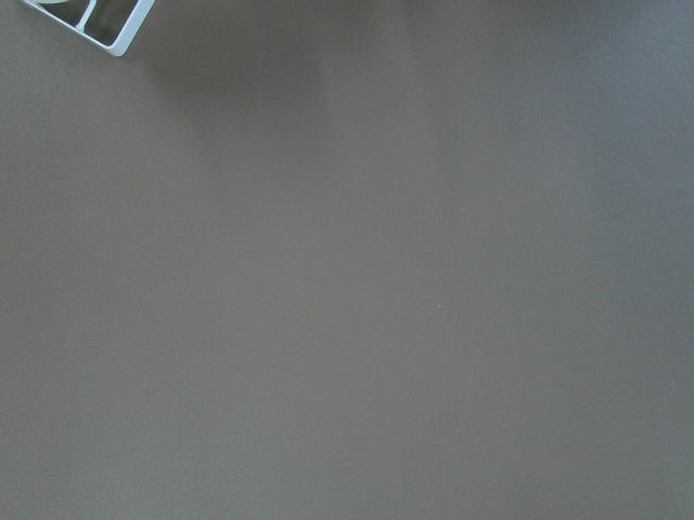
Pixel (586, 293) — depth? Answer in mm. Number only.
338
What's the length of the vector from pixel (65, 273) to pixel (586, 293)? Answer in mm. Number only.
345
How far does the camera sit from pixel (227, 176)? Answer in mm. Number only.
330
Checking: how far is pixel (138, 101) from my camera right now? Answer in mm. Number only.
328
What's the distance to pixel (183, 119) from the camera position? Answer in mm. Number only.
329
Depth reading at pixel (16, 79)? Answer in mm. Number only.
326
